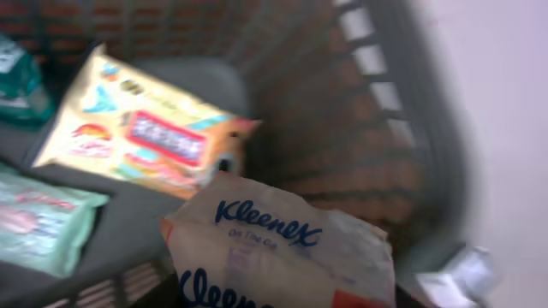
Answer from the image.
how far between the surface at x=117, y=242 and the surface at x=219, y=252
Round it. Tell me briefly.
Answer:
Around 28 cm.
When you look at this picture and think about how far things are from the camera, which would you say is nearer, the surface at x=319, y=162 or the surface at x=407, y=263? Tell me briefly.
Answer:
The surface at x=407, y=263, I think.
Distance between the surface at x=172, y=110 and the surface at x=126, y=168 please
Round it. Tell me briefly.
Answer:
About 8 cm apart.
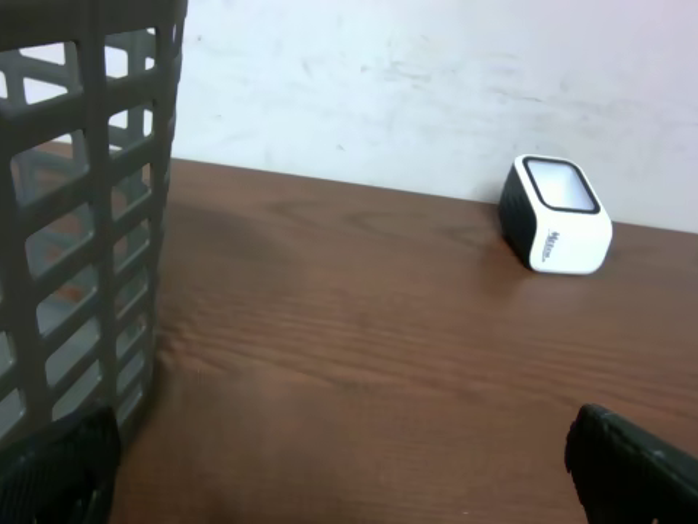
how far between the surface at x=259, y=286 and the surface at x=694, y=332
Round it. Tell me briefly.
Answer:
Around 41 cm.
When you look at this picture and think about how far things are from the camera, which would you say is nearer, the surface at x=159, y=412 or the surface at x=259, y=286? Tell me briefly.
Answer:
The surface at x=159, y=412, I think.
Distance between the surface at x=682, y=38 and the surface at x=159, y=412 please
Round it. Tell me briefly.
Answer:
About 64 cm apart.
